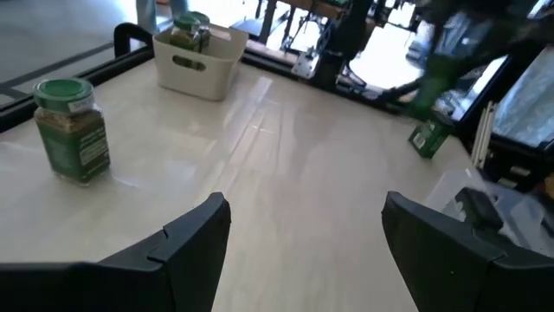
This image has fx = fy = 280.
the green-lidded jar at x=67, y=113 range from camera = 261 millimetres
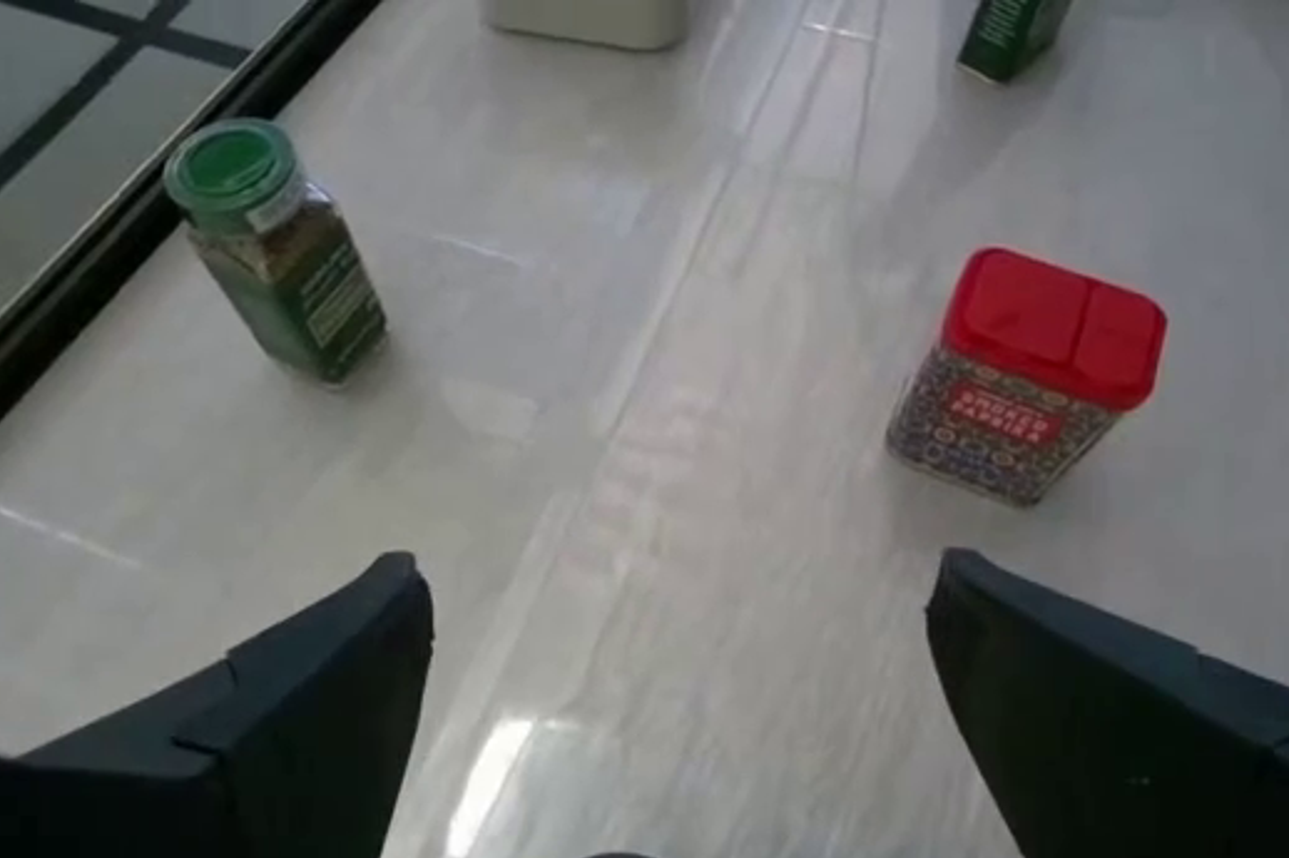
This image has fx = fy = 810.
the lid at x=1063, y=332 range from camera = 262 millimetres
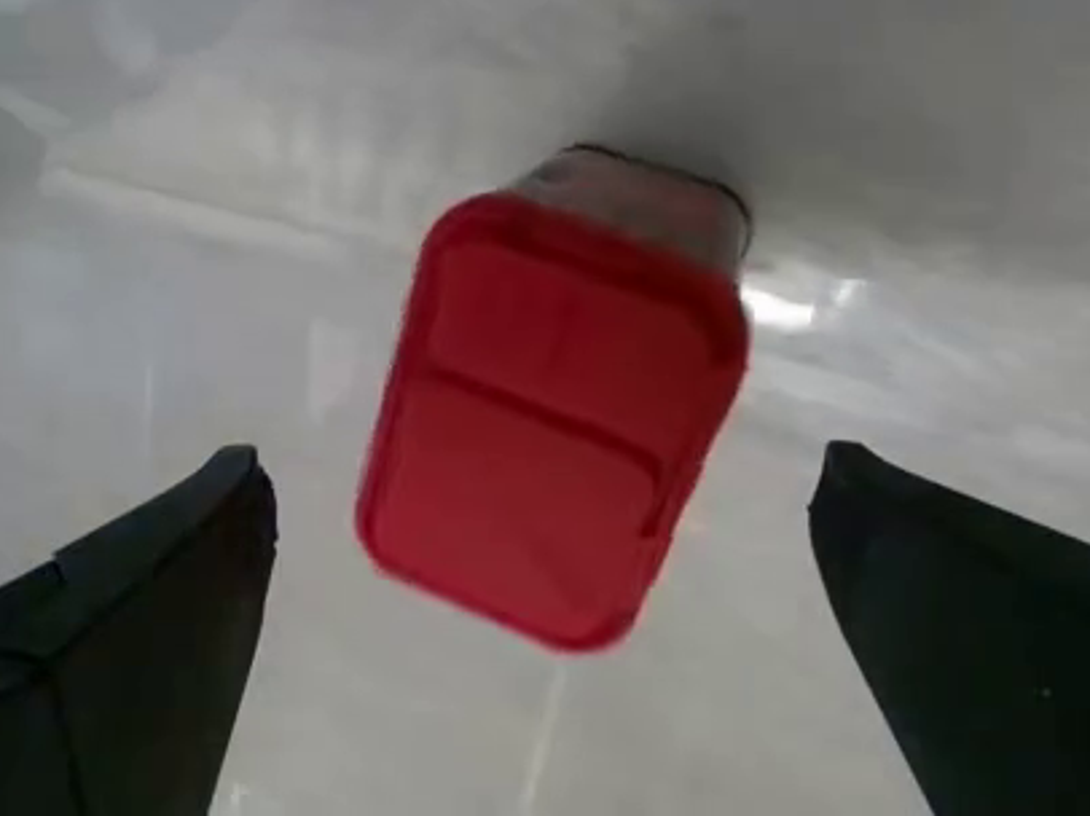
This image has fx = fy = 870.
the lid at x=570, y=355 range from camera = 100 millimetres
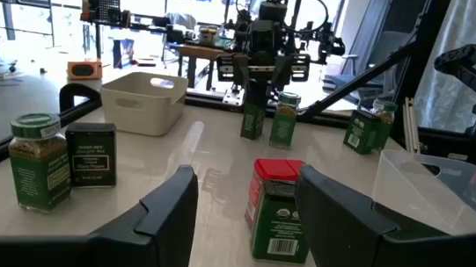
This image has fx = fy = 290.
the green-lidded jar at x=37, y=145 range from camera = 332 millimetres
